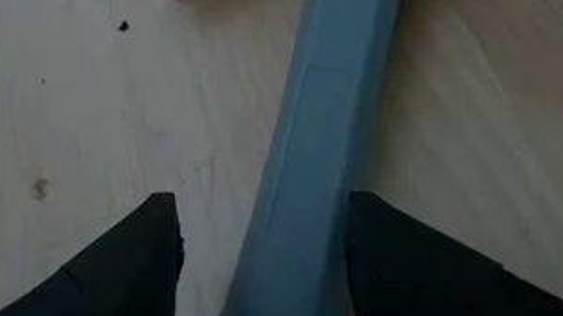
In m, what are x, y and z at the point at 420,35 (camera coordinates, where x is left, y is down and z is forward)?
(-0.033, -0.029, 0.148)

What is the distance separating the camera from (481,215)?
130mm

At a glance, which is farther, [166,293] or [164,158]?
[164,158]

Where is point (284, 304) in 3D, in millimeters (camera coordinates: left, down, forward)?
(0, 26, 109)

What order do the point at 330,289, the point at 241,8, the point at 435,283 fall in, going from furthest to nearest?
the point at 241,8, the point at 330,289, the point at 435,283

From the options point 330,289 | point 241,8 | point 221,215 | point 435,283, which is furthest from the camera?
point 241,8

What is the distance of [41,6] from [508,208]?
0.14 metres

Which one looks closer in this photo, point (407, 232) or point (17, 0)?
point (407, 232)

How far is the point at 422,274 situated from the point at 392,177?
0.06 m

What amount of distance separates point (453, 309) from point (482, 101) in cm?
7.9

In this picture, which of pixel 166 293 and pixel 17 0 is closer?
pixel 166 293

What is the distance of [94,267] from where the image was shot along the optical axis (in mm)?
74

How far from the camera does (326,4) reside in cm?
13.5

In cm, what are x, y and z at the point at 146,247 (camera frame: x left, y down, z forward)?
(1.9, 1.2, 8.2)

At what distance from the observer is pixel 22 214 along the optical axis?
0.14 metres

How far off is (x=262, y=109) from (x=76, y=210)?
0.05m

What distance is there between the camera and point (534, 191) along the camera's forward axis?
0.430ft

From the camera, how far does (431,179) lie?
134 millimetres

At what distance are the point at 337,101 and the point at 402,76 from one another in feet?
0.09

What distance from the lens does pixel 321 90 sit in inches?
4.95

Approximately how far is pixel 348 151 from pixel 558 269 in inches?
1.81

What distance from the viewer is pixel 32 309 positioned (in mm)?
63

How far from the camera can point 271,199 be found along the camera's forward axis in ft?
0.39
